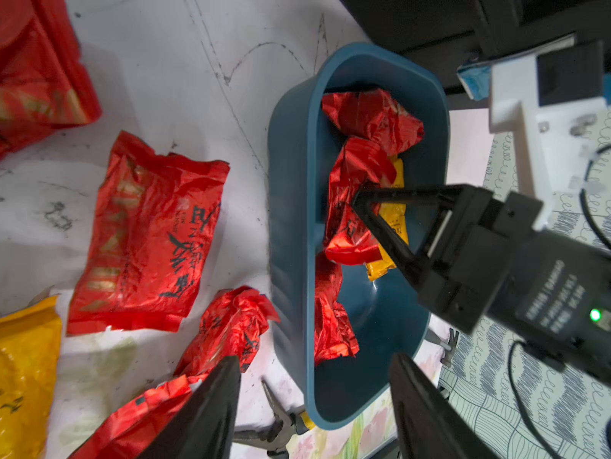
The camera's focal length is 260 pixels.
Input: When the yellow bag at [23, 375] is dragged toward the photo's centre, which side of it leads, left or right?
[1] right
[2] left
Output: [1] right
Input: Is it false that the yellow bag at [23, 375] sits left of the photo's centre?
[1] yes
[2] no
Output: [2] no
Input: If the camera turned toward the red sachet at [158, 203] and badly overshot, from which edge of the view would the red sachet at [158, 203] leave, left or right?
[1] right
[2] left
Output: [1] right
